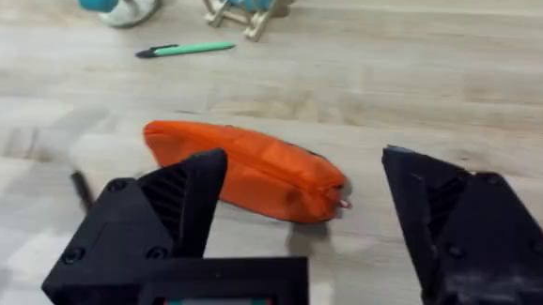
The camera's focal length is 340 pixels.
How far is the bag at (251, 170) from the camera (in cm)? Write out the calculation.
Real size: about 22.2 cm
Opposite edges: (143, 134), (341, 200)
Size in the image = sqrt((341 - 143)^2 + (200 - 134)^2) = 209 px
Distance from the camera = focal length * real size / size in the image = 340 * 22.2 / 209 = 36.1 cm
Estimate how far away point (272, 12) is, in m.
0.511
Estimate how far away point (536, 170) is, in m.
0.393
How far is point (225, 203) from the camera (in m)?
0.420
